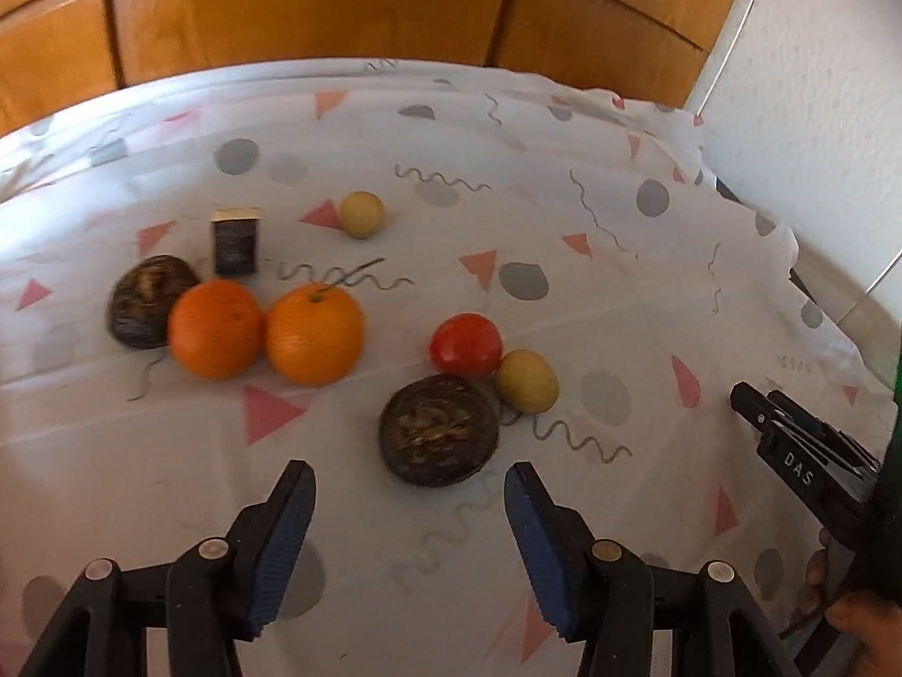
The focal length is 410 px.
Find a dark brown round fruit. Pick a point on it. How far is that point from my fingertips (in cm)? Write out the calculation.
Where the fingertips would meet: at (407, 466), depth ≈ 13.1 cm
Dark brown round fruit: at (439, 433), depth ≈ 13.8 cm
Ahead = object depth − fingertip depth = 13.8 − 13.1 = 0.7 cm
Right of the fingertips ≈ 1.1 cm
Down from the fingertips ≈ -1.0 cm
Straight-line distance = √(ahead² + right² + down²) = √(0.7² + 1.1² + (-1.0)²) = 1.6 cm
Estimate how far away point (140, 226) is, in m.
0.195
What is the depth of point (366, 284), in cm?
19.9
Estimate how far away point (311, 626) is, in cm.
11.1
